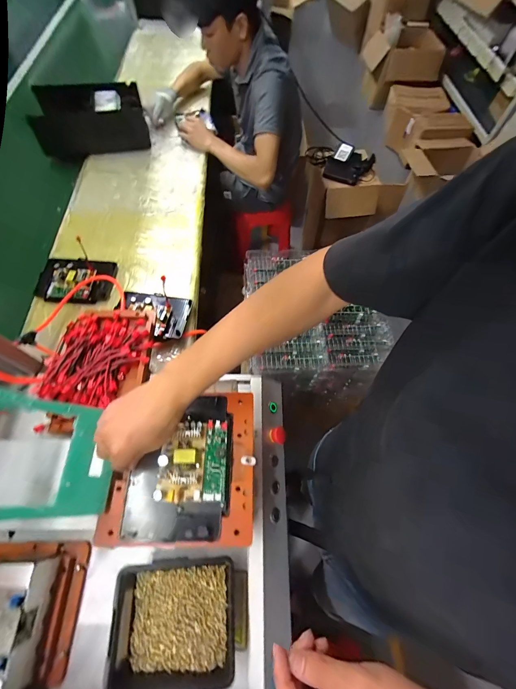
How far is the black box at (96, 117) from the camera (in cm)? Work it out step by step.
Opposite edges: (27, 122), (145, 118)
True size: about 41.6 cm
Size in pixels = sqrt((145 - 27)^2 + (122 - 118)^2) = 118 px
Focal length: about 290 px
Depth = focal length * true size / size in pixels = 290 * 41.6 / 118 = 102.2 cm
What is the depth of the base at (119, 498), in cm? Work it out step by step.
Opposite edges: (99, 516), (254, 516)
True size: about 21.1 cm
Size in pixels = 254 - 99 = 155 px
Depth = focal length * true size / size in pixels = 290 * 21.1 / 155 = 39.5 cm
